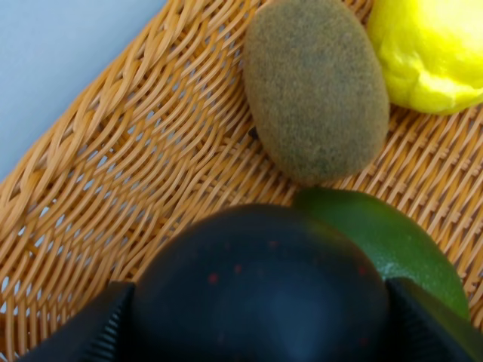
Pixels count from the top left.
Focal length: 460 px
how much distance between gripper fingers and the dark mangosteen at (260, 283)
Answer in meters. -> 0.04 meters
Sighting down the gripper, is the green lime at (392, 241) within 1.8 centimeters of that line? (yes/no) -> No
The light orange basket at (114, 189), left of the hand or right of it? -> Left
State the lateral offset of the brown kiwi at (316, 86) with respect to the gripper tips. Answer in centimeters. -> 2 centimeters to the right
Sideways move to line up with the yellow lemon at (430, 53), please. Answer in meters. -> 0.07 meters to the right
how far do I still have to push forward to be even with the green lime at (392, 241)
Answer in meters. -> 0.02 meters
